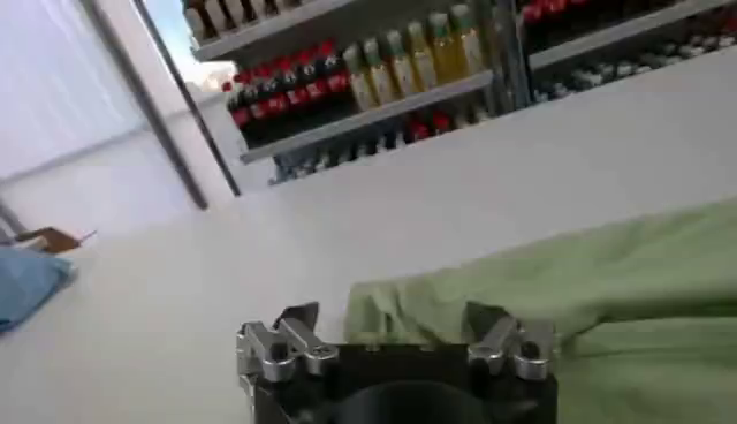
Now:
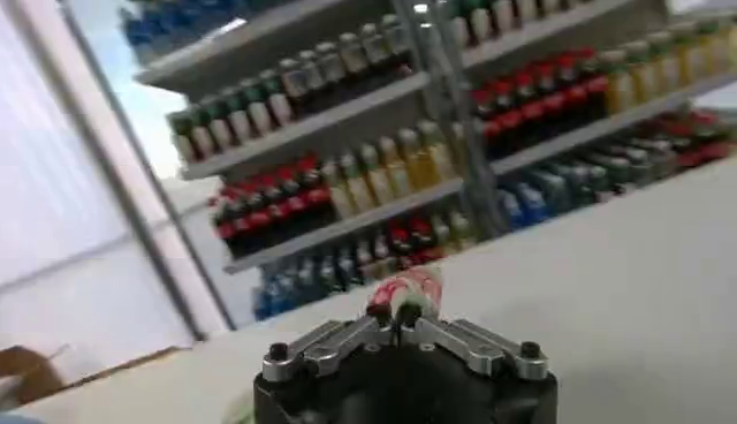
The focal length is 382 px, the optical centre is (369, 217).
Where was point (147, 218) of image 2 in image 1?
[162, 107]
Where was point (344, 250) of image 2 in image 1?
[362, 145]
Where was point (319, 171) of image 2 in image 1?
[340, 57]
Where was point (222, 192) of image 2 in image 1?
[237, 79]
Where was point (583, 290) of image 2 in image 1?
[625, 144]
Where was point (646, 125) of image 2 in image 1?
[710, 20]
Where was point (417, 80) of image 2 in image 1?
out of view
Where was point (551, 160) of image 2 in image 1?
[595, 60]
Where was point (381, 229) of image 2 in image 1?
[401, 126]
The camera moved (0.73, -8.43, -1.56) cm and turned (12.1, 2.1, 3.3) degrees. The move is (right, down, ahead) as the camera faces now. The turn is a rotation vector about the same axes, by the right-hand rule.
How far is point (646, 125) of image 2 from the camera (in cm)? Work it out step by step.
In image 1: (710, 20)
Lens distortion: small
Corrected for the turn = (710, 20) rotated by (-12.1, -2.1, -3.3) degrees = (651, 101)
Parallax in y = 101 − 125 = -24 px
Pixels from centre = 101 − 217 = -116 px
Depth = (focal length × move down − pixels from centre × move ahead) ÷ parallax = (382 × (-8.43) − (-116) × (-1.56)) ÷ (-24) = (-3220.26 − 180.96) ÷ (-24) = -3401.22 ÷ (-24) = 141.7 cm
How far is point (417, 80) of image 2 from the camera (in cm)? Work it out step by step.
In image 1: out of view, so can't triangulate
Depth ≈ 119.7 cm
